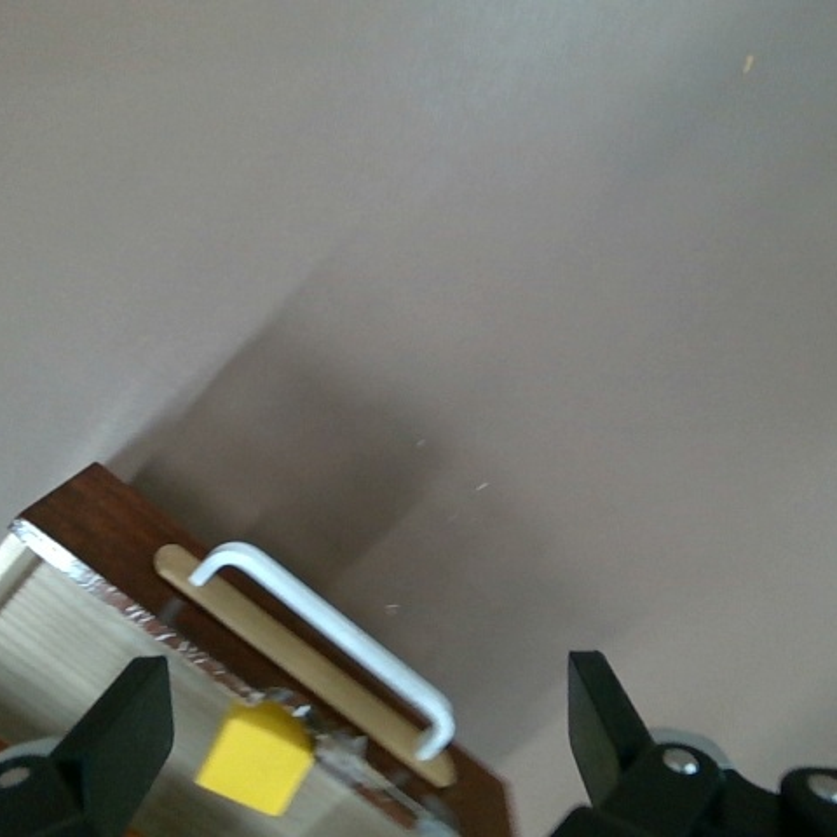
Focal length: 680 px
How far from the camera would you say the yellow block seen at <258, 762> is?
Its depth is about 34 cm.
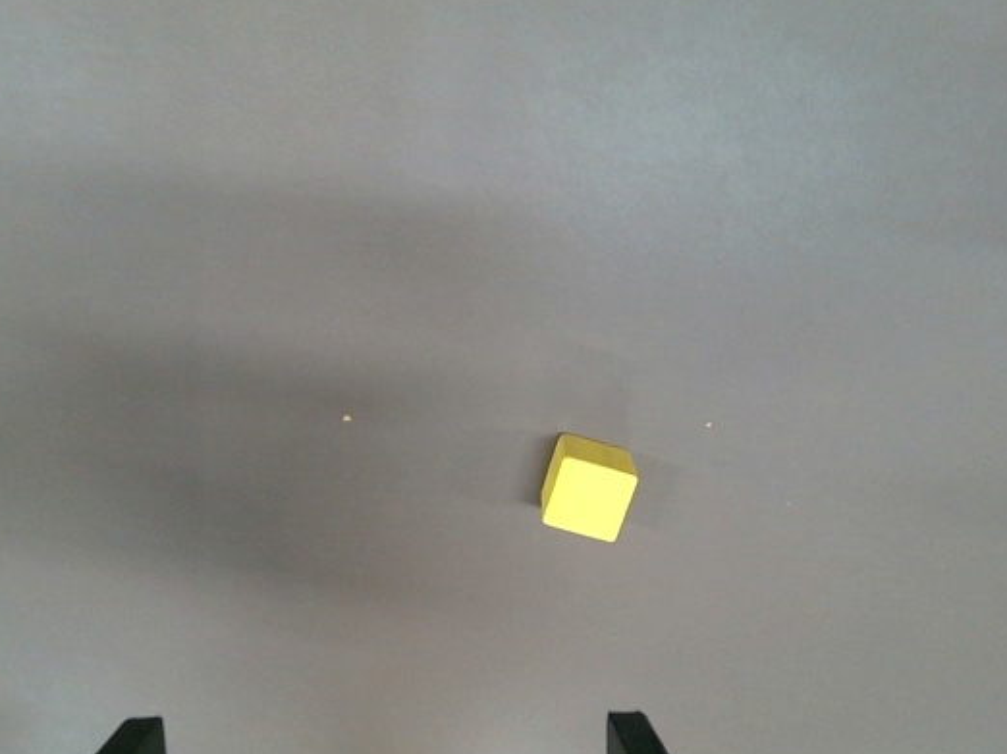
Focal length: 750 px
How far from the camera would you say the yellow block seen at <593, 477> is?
Its depth is about 48 cm.
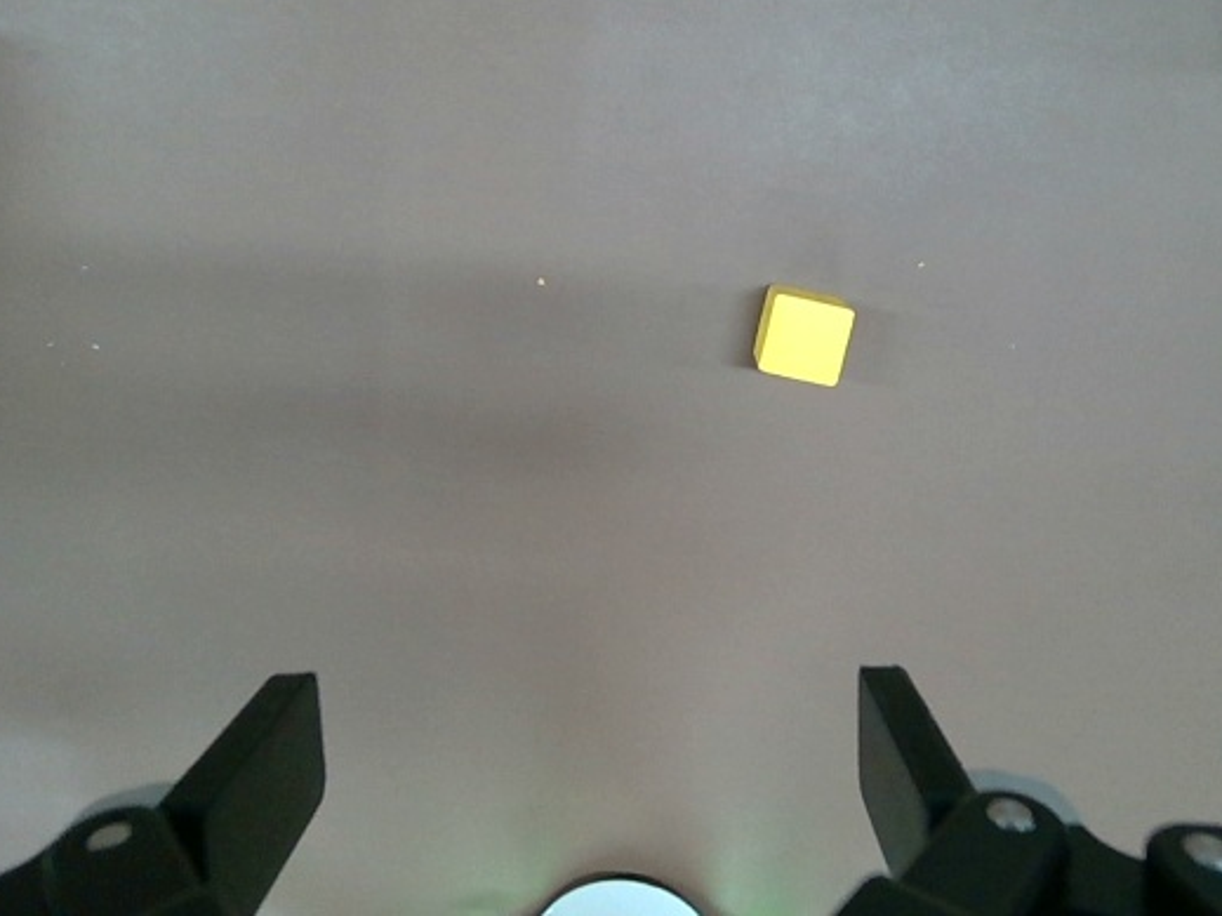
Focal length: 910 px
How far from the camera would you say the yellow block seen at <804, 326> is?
Its depth is about 55 cm.
